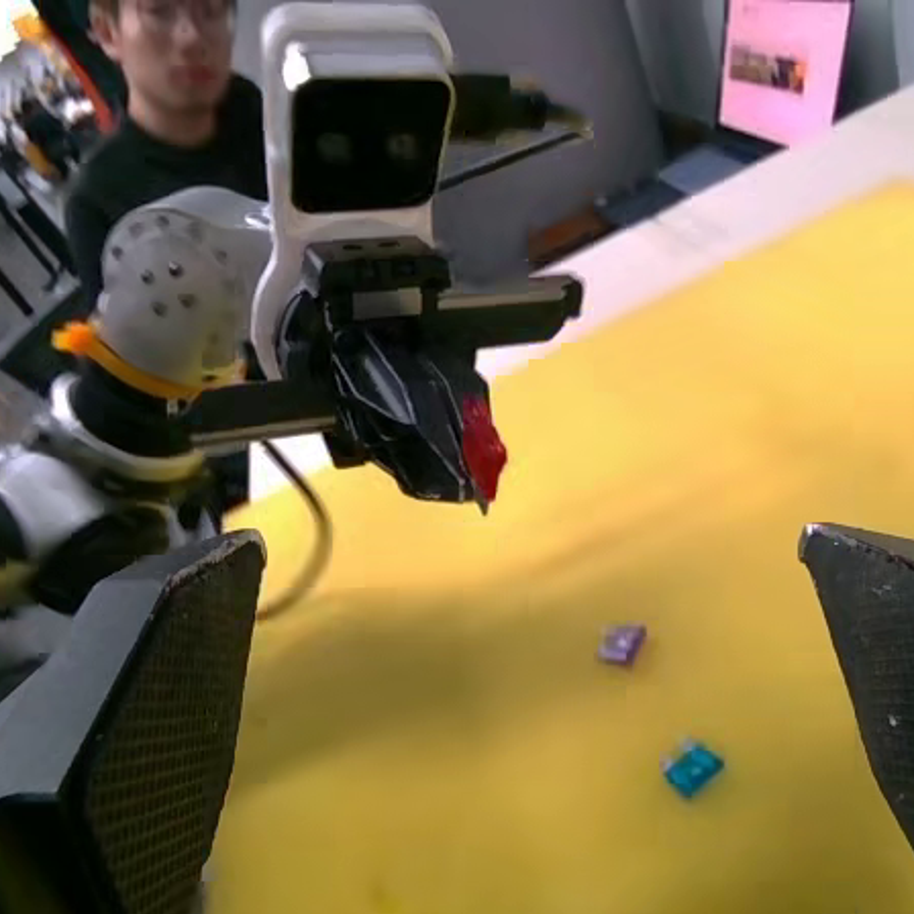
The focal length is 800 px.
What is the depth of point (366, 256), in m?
0.225
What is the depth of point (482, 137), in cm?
23.9
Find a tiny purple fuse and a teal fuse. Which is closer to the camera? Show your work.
Tiny purple fuse: at (623, 641), depth ≈ 34.1 cm
Teal fuse: at (696, 766), depth ≈ 28.4 cm
Compare the depths: 28.4 < 34.1
Closer: teal fuse
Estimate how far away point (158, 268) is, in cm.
29.3
